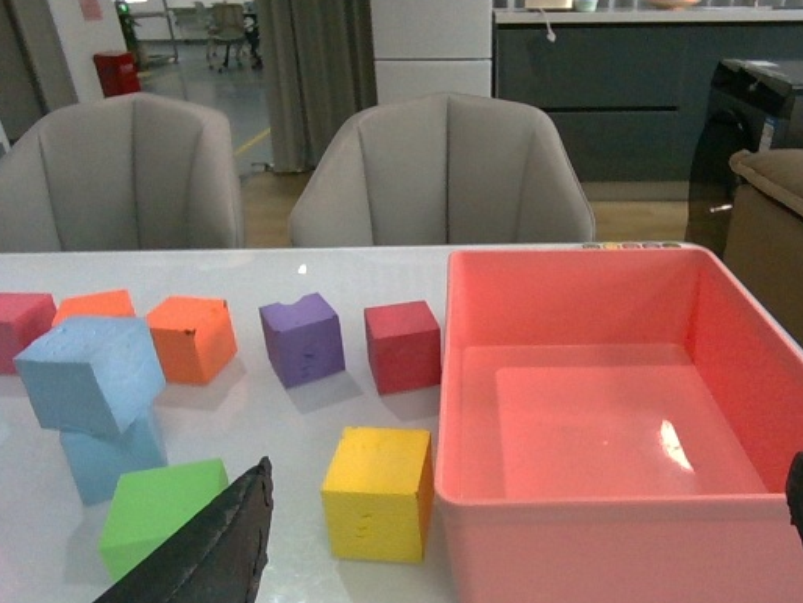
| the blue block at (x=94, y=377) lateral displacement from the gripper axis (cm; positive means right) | -23.6 |
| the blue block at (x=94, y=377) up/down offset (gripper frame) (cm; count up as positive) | -14.9 |
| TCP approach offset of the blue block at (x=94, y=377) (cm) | 24.7 |
